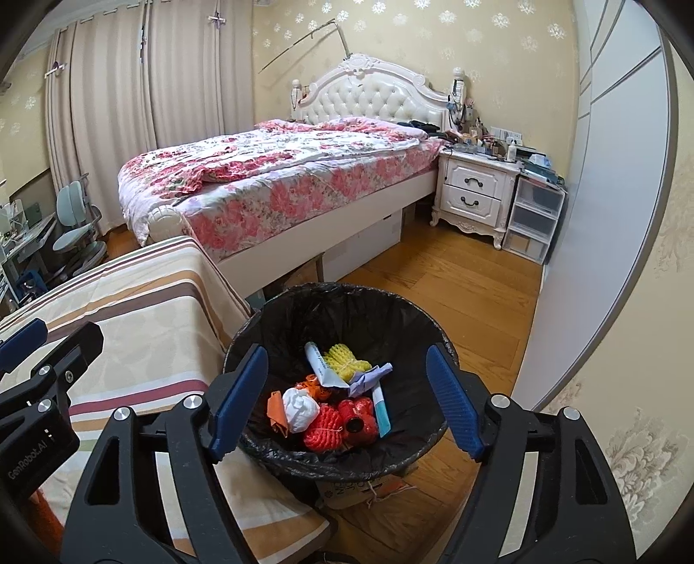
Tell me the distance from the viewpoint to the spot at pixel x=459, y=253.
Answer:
152.0 centimeters.
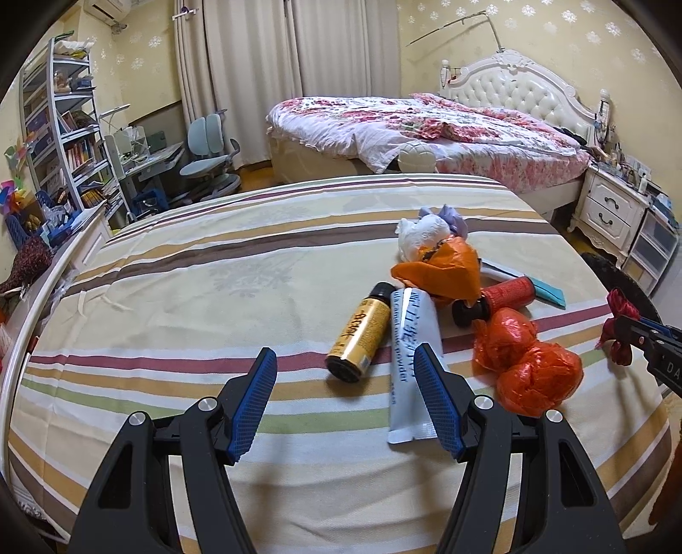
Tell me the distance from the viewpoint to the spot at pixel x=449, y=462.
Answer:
10.5 centimeters.
